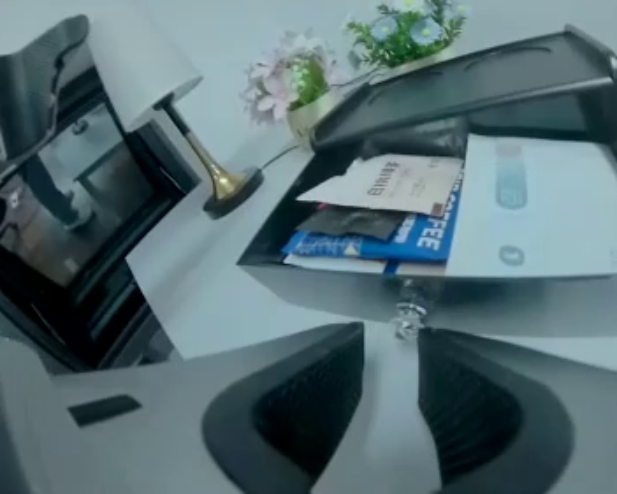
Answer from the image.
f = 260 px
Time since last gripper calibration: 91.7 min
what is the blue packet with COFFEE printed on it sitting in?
In the dark drawer.
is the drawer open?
Yes, it's open.
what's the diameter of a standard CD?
A standard CD is 12 cm in diameter.
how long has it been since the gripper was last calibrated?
It has been 91.7 minutes since the last gripper calibration.
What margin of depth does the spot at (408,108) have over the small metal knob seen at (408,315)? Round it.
4 cm.
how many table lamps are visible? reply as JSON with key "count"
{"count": 1}
